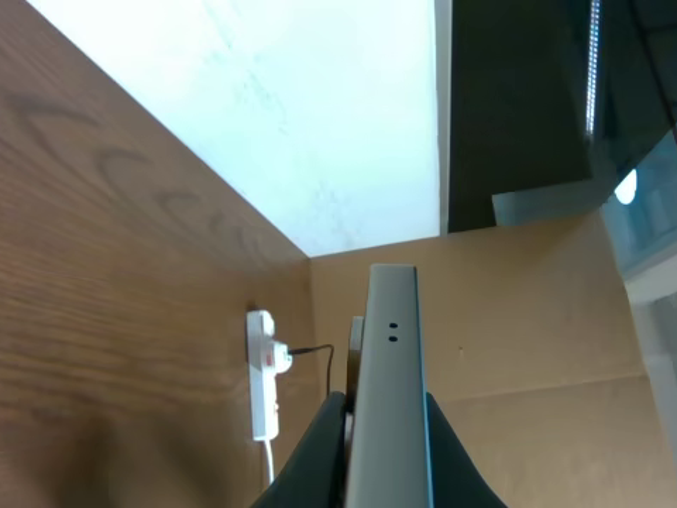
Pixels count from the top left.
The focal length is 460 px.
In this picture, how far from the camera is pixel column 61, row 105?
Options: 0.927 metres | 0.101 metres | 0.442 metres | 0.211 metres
0.442 metres
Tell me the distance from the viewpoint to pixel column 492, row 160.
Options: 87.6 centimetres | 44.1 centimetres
87.6 centimetres
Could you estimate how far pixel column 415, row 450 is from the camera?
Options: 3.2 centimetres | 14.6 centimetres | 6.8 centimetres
6.8 centimetres
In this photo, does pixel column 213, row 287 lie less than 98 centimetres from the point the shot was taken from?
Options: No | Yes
Yes
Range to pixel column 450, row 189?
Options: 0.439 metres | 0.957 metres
0.957 metres
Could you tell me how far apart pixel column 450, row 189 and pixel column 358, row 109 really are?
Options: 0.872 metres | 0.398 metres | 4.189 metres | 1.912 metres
0.398 metres
